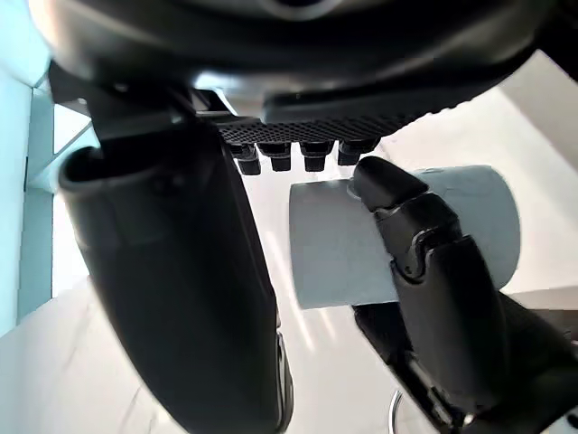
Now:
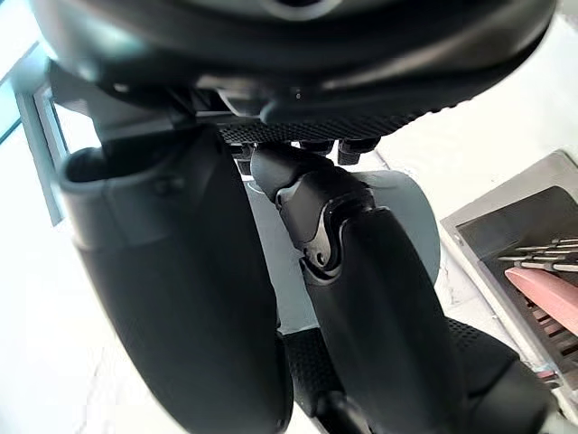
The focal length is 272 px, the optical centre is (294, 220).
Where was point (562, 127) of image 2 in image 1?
out of view
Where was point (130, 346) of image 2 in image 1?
on the gripper
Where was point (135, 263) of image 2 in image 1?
on the gripper
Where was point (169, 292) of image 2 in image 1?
on the gripper
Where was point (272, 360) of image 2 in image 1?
on the gripper
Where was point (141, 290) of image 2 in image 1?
on the gripper
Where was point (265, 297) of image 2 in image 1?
on the gripper
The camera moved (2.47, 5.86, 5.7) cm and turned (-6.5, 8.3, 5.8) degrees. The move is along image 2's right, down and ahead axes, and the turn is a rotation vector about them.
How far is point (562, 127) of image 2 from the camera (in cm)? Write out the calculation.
In image 1: out of view, so can't triangulate
Depth by eye: about 18.0 cm
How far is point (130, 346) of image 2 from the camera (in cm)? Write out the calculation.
In image 1: it moves with the camera, so can't triangulate
Depth by eye: about 5.5 cm
